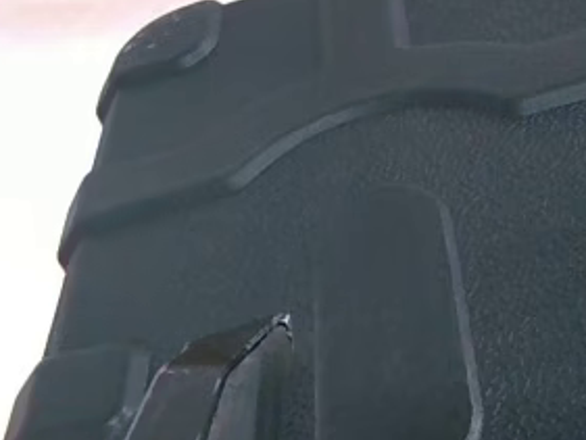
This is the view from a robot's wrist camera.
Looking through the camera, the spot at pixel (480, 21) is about 15.9 cm away.
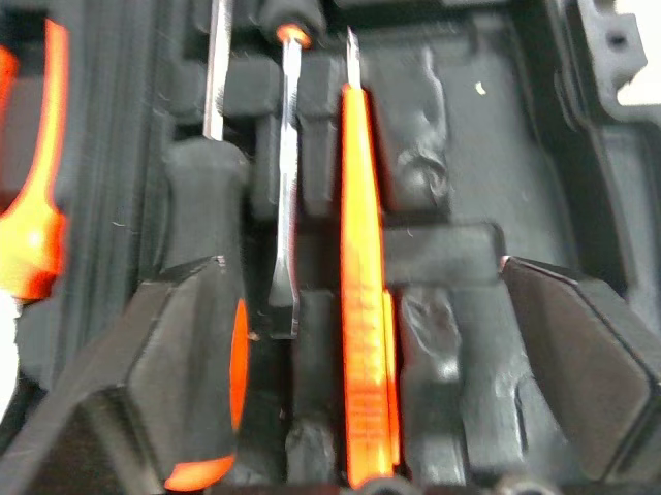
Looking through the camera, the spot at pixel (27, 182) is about 12.8 cm away.
